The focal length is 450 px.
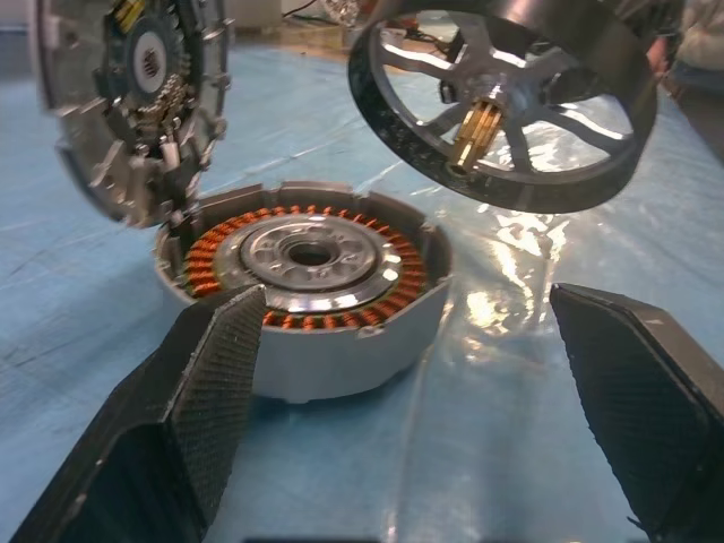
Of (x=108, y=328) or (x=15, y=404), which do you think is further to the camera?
(x=108, y=328)

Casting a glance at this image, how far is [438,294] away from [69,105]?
0.100 meters

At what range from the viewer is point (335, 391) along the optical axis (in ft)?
0.391

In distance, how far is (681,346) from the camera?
0.219ft

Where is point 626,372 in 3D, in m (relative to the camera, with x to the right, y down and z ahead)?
(0.043, 0.016, 0.073)

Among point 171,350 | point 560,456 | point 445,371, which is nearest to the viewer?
point 171,350

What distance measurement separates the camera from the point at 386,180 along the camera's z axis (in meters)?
0.273

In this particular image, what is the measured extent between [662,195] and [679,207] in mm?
17

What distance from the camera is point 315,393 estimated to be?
0.118 metres

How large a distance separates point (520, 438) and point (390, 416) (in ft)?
0.116

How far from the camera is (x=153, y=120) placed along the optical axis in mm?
133

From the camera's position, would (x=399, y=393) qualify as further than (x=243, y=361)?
Yes

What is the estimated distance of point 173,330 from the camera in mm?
73

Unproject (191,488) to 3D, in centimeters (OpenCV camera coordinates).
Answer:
(-2.4, 3.1, 6.3)

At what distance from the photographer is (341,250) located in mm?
144

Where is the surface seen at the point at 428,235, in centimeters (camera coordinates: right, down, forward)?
(2.2, -1.3, 15.0)

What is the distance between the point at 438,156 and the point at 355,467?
0.407 feet

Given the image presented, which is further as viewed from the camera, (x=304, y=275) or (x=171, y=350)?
(x=304, y=275)

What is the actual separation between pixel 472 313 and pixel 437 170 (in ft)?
0.204

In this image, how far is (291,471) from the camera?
108mm

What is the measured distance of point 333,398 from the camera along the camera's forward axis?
129 millimetres

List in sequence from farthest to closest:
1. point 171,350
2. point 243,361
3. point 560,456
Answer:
point 560,456
point 243,361
point 171,350

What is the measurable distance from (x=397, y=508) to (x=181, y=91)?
138mm
